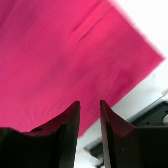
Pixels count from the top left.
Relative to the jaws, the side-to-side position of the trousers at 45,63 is 58 mm to the left.
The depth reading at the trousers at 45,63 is 179 mm.
